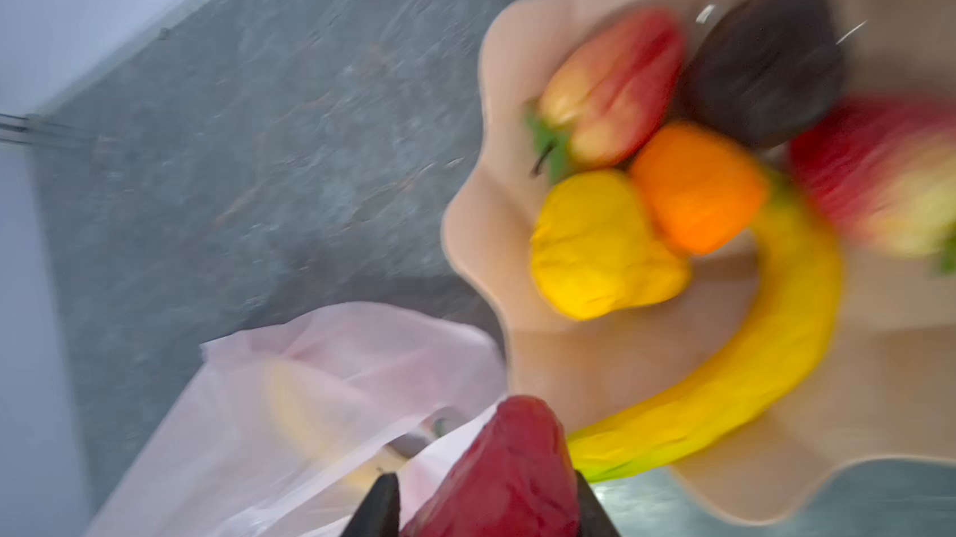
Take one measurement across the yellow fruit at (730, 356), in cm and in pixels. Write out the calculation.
True size ≈ 13.4 cm
Edge pixels: (630, 476), (833, 234)
Size in pixels = √((833 - 630)² + (476 - 234)²) = 316 px
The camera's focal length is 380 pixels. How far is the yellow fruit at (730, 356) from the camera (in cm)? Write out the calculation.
Depth = focal length × true size / size in pixels = 380 × 13.4 / 316 = 16.1 cm
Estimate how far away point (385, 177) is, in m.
0.30
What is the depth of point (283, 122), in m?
0.34
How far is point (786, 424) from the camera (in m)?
0.17
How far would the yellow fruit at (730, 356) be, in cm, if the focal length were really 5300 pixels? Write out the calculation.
Depth = focal length × true size / size in pixels = 5300 × 13.4 / 316 = 224.7 cm
